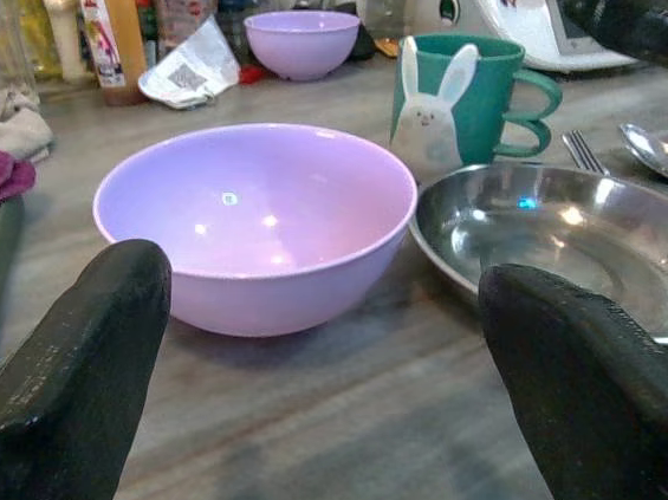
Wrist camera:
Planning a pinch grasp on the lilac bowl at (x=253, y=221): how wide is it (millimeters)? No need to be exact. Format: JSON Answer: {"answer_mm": 119}
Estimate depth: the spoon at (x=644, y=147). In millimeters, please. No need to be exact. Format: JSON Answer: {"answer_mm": 355}
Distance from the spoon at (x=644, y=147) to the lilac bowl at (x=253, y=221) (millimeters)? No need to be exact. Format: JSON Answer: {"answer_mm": 300}
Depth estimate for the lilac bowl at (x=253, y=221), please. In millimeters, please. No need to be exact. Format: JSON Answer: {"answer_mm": 270}
